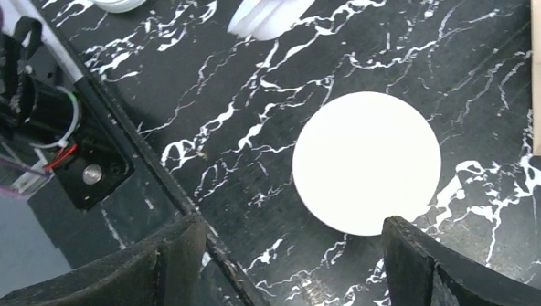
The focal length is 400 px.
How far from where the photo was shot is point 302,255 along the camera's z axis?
1.124 feet

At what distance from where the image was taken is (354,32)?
37.6cm

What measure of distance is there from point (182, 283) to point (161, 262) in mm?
21

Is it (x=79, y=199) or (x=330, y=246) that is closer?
(x=330, y=246)

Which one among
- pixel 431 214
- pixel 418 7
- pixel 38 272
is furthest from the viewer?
pixel 38 272

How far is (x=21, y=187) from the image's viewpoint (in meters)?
0.441

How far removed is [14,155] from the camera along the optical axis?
45.2 cm

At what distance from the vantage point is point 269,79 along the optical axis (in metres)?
0.389

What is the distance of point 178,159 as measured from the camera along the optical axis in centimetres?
39.7

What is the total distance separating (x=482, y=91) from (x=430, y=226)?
0.416ft

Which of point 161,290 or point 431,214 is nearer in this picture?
point 161,290

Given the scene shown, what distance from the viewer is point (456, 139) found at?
0.328 metres

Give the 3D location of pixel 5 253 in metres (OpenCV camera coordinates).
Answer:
(-0.270, 0.104, 0.428)

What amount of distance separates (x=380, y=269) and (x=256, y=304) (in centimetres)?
11.4

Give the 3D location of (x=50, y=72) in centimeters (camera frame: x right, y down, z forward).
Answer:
(-23.6, -8.6, 45.8)

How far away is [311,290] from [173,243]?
23.9 cm

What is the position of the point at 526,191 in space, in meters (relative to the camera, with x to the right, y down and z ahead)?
(0.211, 0.031, 0.303)

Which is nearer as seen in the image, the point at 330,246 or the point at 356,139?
the point at 356,139

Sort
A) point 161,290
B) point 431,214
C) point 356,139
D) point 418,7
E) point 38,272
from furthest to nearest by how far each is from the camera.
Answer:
point 38,272 → point 418,7 → point 431,214 → point 356,139 → point 161,290

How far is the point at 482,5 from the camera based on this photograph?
0.348 metres

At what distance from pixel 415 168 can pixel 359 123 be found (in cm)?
4.6

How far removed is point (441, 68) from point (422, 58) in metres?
0.020

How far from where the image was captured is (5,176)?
0.449m
